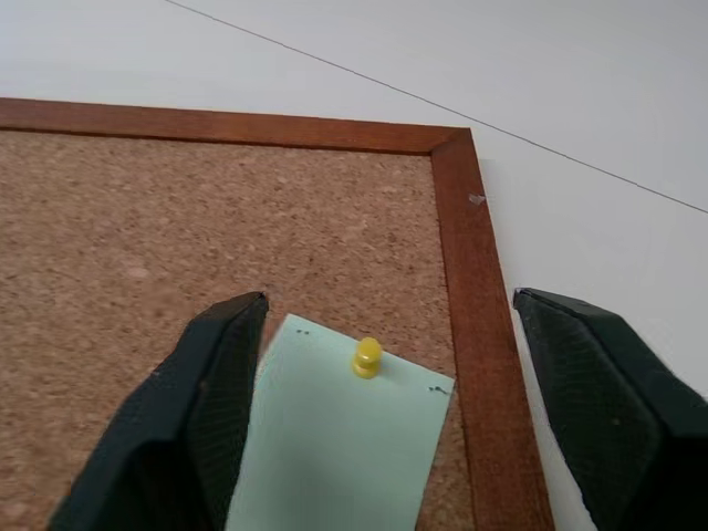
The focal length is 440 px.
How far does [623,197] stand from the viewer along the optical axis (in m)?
0.185

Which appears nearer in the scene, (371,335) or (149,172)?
(371,335)

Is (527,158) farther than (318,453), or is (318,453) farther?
(527,158)

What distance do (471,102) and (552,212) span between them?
0.077 m

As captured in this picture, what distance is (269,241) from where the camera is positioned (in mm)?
143

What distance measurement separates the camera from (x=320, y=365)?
0.119m

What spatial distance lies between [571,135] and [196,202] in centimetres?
17.5

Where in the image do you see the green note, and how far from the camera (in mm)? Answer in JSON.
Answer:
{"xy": [339, 444], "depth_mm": 107}

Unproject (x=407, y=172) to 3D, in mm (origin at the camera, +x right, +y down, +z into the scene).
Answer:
(24, -36, 168)

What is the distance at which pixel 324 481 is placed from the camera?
10.2 cm

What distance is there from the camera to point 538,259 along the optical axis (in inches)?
6.31

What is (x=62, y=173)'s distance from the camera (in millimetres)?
155

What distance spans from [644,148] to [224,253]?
0.661 feet

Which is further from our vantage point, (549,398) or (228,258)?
(228,258)

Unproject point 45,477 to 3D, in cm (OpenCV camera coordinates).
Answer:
(-6.8, 4.9, 9.8)

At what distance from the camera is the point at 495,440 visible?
0.355ft

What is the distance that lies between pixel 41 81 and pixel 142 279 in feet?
0.465

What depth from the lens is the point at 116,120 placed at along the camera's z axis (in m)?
0.172
